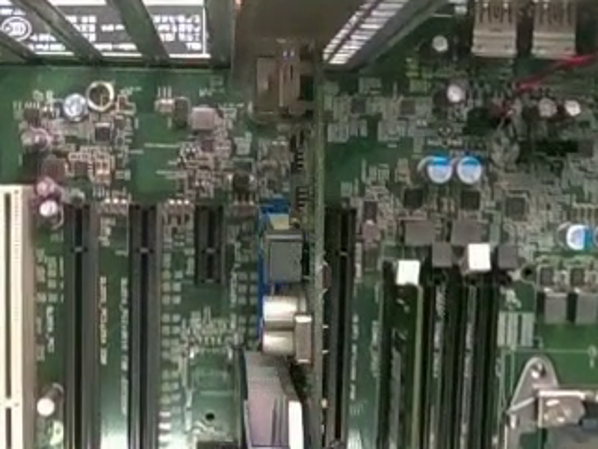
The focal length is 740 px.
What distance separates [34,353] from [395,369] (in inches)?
4.58

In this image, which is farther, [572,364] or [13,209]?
[572,364]

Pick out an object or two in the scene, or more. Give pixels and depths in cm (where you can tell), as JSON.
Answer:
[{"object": "gpu", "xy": [276, 427]}, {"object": "green motherboard", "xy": [151, 155], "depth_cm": 23.1}]

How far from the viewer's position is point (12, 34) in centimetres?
18.6

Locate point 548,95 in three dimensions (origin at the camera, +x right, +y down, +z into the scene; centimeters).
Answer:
(7.9, -4.1, 24.1)

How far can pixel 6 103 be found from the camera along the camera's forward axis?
225 millimetres

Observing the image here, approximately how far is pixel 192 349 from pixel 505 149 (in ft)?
0.391

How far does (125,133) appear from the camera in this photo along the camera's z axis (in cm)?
23.0

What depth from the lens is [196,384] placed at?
23.5 cm

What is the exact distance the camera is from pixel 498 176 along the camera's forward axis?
241mm

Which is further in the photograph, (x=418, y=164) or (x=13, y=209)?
(x=418, y=164)

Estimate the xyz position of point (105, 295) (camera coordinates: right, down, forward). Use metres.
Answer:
(-0.062, 0.023, 0.231)

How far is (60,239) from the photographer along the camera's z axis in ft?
0.749

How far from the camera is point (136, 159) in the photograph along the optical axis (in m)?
0.230

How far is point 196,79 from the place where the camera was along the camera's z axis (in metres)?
0.231

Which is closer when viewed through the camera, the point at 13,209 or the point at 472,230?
the point at 13,209

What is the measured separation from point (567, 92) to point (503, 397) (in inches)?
3.97

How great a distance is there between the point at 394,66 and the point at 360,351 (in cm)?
9.2
